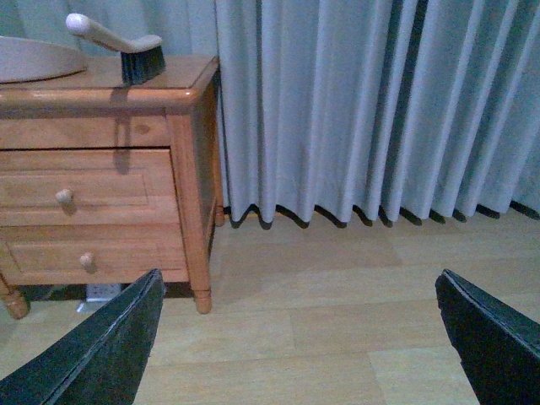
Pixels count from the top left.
<question>How much distance lies between the nightstand at x=100, y=170 and the brush at x=126, y=49, point to point in m? Number only.</question>
<answer>0.207</answer>
<question>What is the depth value of the spot at x=502, y=225 in m? Number only.</question>
<answer>1.113</answer>
<question>Determine whether the nightstand at x=100, y=170 is positioned at a distance of less than 1 m from the camera. Answer yes or no.</question>
<answer>Yes.</answer>
<question>Which is the far one, the spot at x=438, y=213 or the brush at x=126, y=49?</question>
<answer>spot at x=438, y=213</answer>
